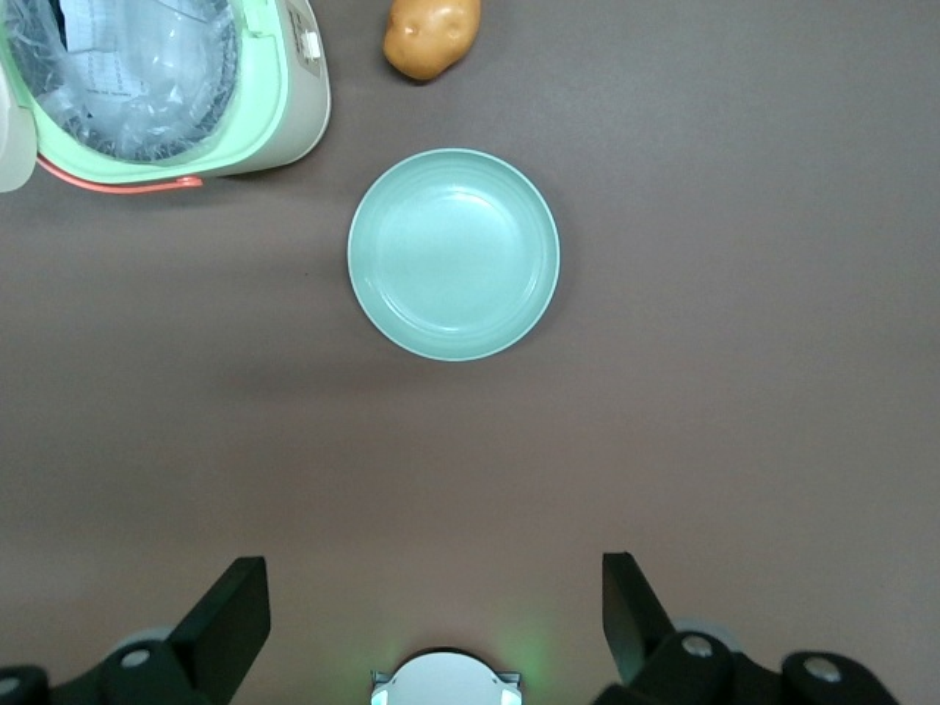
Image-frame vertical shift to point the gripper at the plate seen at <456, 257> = up
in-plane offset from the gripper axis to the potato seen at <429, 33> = left: 29 millimeters, then up: 268 millimeters
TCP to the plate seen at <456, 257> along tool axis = 404 millimeters
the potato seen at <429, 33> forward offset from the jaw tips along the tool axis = 327 millimeters
